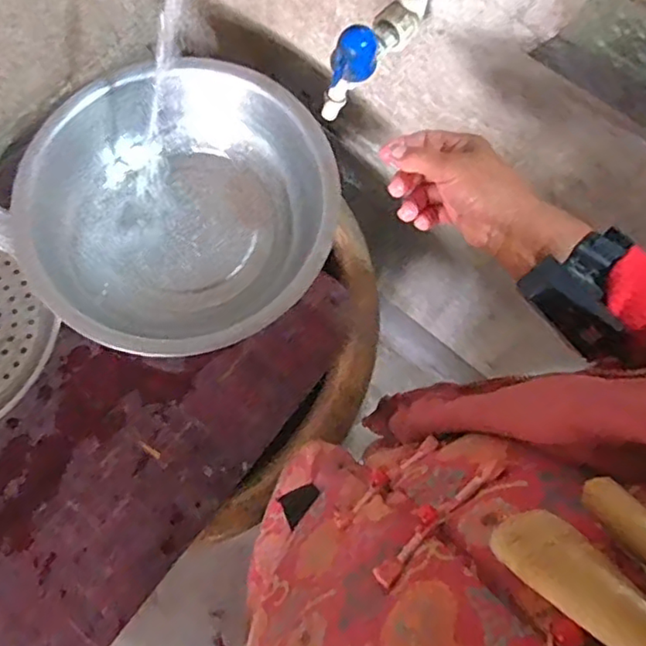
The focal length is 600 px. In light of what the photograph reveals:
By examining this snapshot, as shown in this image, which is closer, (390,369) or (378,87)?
(378,87)

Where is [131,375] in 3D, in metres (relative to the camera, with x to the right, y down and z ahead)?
(-0.238, 0.064, 0.733)

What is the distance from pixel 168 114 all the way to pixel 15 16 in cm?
20.9

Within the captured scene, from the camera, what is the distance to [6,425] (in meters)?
0.70

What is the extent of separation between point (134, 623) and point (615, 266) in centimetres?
121.4

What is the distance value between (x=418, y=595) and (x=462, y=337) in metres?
0.93

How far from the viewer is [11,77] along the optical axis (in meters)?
0.75

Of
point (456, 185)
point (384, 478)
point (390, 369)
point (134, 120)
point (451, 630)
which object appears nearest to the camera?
point (451, 630)

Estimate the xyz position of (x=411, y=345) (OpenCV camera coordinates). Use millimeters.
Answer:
(190, 48, 1353)

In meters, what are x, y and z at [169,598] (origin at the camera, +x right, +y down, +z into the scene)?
(-0.326, 0.576, 1.266)

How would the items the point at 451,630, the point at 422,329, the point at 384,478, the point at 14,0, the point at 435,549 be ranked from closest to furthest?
1. the point at 451,630
2. the point at 435,549
3. the point at 384,478
4. the point at 14,0
5. the point at 422,329

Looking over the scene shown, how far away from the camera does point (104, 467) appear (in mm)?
706

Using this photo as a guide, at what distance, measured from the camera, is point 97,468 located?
0.70 m

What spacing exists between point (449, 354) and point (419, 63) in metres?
0.72

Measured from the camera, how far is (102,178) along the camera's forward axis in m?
0.78

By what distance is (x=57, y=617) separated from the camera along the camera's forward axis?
65.3 centimetres

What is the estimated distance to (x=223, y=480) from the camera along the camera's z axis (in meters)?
0.71

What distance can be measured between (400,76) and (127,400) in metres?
0.50

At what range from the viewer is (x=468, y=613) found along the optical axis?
252mm

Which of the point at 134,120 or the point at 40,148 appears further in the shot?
the point at 134,120

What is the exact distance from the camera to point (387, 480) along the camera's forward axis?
375mm

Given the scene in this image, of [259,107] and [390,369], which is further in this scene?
[390,369]

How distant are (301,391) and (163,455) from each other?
0.18m
